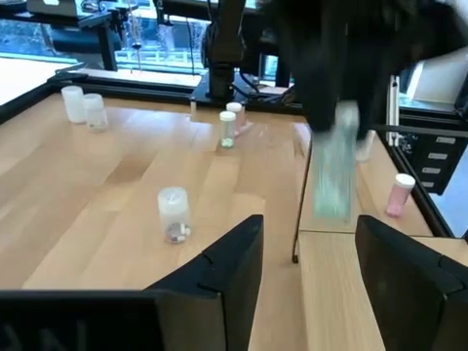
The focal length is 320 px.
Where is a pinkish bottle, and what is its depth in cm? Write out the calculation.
Position in the image: (406, 180)
Edge pixels: (393, 217), (407, 174)
Size in the image = √((407 − 393)² + (217 − 174)²) = 45 px
True size ≈ 6.7 cm
Distance from the camera = focal length × true size / size in the image = 320 × 6.7 / 45 = 47.6 cm
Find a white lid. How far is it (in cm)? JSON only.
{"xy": [227, 116], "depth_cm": 55.0}
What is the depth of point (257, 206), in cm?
45.2
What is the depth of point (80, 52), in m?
2.492
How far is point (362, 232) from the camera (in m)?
0.101
